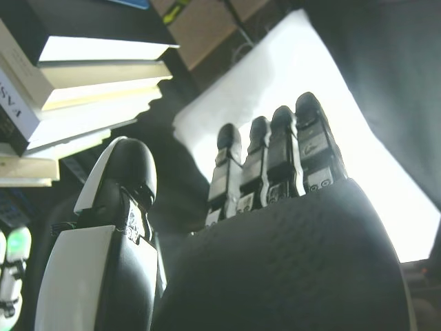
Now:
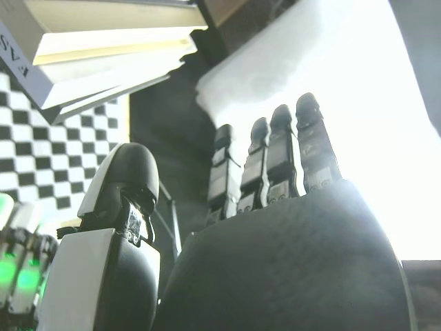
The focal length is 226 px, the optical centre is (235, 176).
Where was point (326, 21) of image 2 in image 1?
[277, 62]
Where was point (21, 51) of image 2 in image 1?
[35, 101]
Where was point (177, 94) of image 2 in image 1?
[155, 130]
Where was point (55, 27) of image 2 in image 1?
[61, 84]
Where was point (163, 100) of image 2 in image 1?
[142, 136]
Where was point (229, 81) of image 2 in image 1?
[202, 115]
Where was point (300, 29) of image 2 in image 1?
[257, 70]
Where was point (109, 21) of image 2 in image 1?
[98, 78]
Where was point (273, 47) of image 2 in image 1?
[236, 86]
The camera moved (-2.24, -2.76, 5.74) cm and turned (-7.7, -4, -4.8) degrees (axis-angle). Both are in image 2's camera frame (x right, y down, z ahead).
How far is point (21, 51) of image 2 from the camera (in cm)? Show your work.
Match in image 1: (35, 101)
Lens distortion: too large to triangulate
Depth by eye ≈ 12.7 cm
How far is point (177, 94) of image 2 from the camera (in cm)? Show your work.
Match in image 1: (155, 130)
Lens distortion: small
Corrected for the turn = (155, 130) rotated by (7.7, 4, 4.8) degrees = (175, 93)
Disparity in x = 175 − 177 = -2 px, too small to triangulate
Depth by eye ≈ 101.8 cm
